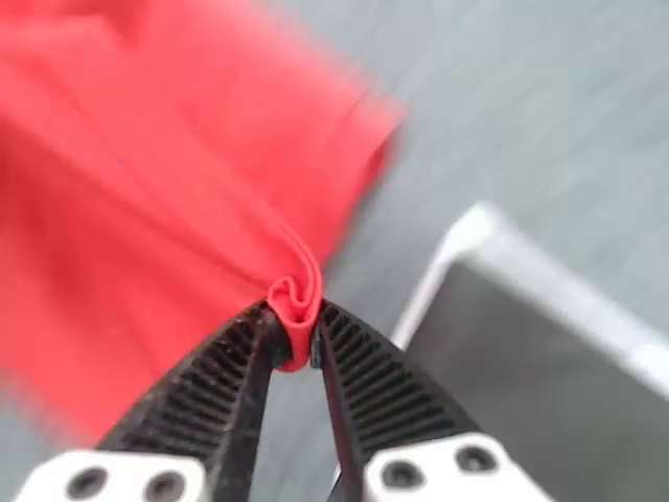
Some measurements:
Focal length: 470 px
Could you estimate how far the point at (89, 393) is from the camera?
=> 19.8 centimetres
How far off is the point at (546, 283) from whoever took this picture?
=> 28.4 centimetres
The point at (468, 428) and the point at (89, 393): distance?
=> 17.1 centimetres
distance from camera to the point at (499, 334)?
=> 22.5 centimetres
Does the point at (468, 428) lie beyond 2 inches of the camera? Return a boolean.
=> true
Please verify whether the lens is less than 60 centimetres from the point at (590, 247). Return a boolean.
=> true
